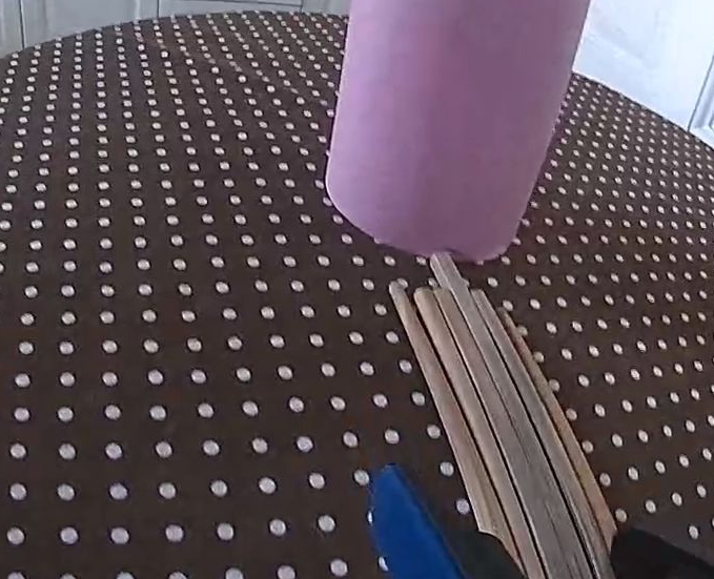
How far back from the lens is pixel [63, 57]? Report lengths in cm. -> It's roughly 31.0 centimeters from the lens.
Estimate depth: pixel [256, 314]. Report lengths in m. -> Roughly 0.195 meters.
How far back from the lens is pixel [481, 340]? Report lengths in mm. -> It's 192 millimeters away.
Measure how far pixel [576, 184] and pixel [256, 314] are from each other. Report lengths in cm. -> The distance is about 18.8 centimeters.
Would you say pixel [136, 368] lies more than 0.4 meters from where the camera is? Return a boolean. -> False
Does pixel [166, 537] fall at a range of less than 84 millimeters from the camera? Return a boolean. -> False
